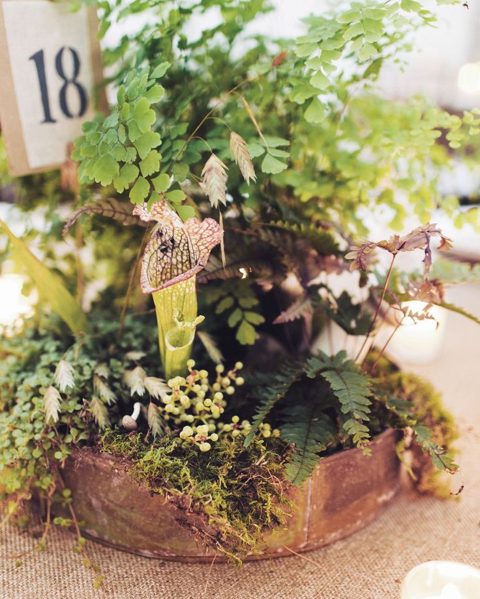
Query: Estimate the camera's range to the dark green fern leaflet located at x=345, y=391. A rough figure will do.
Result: Approx. 22 in
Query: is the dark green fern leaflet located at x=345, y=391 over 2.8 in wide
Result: No
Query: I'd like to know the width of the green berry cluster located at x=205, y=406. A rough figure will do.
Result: Approx. 3 in
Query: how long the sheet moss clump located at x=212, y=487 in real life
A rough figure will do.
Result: Approx. 6 in
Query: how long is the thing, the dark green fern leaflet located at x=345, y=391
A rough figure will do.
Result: Approx. 3 in
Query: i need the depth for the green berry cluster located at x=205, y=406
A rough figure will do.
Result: Approx. 23 in
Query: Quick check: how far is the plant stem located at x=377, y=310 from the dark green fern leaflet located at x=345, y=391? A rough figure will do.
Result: Approx. 3 in
